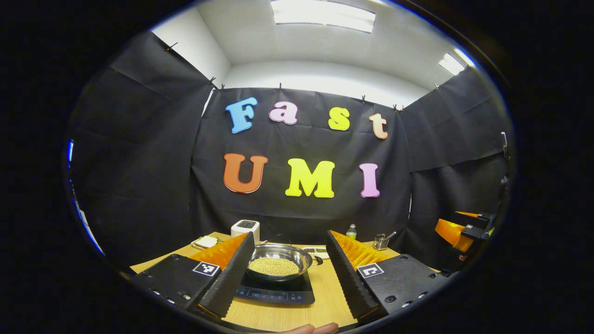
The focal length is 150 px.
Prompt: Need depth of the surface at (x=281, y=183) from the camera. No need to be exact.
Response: 1.0 meters

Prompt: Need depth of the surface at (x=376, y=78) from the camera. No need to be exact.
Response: 1.5 meters

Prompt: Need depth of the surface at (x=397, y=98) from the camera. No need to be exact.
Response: 1.4 meters

